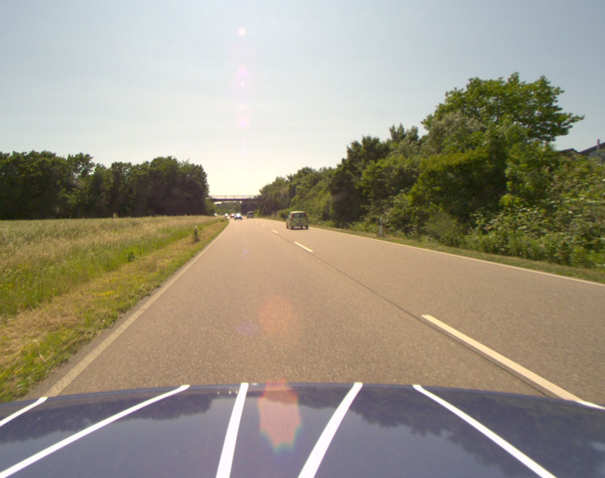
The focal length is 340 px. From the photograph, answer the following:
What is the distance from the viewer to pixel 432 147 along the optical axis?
2827 centimetres

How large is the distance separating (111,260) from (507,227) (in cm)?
1385

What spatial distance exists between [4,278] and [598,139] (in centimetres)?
5676

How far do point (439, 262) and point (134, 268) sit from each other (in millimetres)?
9558

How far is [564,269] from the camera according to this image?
1101 centimetres

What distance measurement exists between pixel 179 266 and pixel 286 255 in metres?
4.29

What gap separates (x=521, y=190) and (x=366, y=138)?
710 inches

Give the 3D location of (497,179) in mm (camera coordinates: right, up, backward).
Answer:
(8183, 2646, -16181)

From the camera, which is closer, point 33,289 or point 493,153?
point 33,289

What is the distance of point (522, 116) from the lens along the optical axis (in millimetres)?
32003

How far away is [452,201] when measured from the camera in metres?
17.7

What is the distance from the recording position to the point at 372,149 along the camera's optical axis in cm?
3152

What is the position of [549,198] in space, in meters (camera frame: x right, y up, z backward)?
(8.92, 1.57, -14.26)

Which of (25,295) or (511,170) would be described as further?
(511,170)

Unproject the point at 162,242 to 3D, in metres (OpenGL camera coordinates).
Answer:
(-6.89, -0.16, -15.38)

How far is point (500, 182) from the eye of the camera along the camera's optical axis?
16090 millimetres

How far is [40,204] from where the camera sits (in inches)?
2645

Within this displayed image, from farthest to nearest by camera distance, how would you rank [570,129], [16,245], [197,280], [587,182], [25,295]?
[570,129]
[587,182]
[16,245]
[197,280]
[25,295]

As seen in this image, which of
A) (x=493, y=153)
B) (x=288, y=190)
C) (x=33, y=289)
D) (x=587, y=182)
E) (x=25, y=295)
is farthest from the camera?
(x=288, y=190)

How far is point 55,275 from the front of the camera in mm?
7562

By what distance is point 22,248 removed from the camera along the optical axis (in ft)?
32.9

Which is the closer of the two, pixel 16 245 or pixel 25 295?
pixel 25 295

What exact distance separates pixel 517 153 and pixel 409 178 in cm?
737
